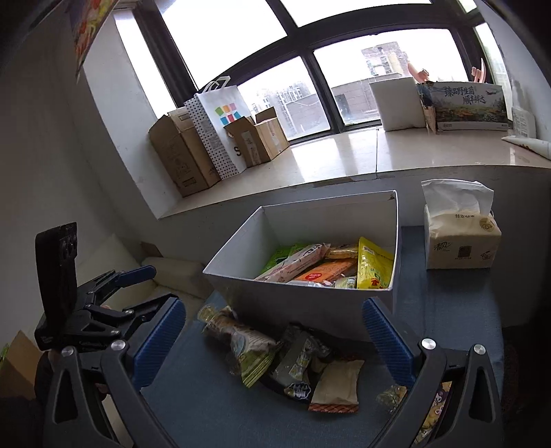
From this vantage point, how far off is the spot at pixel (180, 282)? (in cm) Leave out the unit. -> 97.3
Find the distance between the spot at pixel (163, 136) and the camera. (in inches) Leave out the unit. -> 30.7
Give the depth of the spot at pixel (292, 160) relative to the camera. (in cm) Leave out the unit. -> 67.4
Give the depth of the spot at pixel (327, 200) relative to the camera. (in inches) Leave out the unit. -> 14.8
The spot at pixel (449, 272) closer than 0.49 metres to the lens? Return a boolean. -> true
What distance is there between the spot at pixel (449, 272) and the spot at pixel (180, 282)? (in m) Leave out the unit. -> 1.048
